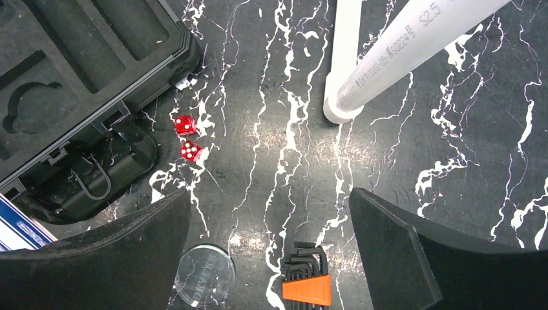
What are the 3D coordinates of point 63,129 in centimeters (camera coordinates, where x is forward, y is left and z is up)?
(25.6, 19.5, 2.6)

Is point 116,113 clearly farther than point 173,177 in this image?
No

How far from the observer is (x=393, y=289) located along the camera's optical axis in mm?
96

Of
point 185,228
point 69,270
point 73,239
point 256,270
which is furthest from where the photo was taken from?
point 256,270

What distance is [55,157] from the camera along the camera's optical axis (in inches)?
10.24

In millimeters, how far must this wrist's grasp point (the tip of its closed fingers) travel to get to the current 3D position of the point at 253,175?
156

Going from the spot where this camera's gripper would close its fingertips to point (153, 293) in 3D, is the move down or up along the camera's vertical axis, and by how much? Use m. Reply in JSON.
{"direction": "down", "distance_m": 0.030}

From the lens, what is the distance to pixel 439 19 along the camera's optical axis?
3.93 inches

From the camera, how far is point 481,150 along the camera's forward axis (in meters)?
0.301

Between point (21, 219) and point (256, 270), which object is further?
point (256, 270)

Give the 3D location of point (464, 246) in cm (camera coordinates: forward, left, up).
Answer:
(6.8, -4.6, -2.2)

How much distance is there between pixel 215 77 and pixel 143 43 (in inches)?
3.08

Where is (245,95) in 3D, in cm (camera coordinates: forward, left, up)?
(30.9, 3.2, 6.9)

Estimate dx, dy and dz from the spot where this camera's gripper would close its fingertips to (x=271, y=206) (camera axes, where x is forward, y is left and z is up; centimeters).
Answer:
(15.3, 0.1, -3.3)

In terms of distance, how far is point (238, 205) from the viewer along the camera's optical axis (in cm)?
30.3

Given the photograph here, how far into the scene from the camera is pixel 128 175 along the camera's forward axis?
0.290 m

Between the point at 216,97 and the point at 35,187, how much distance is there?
19.8 cm

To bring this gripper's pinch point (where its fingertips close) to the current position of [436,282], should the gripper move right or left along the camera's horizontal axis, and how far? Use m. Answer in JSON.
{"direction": "right", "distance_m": 0.043}

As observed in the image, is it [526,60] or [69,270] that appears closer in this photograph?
[69,270]

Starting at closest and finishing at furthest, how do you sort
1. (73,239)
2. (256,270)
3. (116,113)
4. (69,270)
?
(69,270)
(73,239)
(116,113)
(256,270)

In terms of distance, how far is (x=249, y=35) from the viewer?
0.312 metres

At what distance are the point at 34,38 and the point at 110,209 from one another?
18.1 centimetres

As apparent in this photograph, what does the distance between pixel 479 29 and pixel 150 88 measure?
1.180 ft

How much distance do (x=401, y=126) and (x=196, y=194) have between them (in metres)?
0.235

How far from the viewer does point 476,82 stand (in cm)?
30.5

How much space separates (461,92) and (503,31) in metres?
0.084

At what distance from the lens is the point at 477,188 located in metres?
0.299
